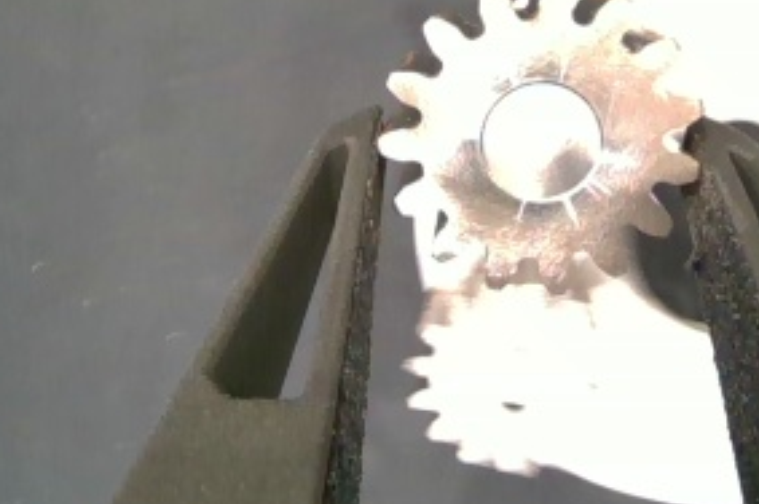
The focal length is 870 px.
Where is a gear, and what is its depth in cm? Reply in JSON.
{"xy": [545, 140], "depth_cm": 11.4}
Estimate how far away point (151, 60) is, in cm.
20.2
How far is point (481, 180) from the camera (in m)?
0.12
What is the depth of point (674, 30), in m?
0.19
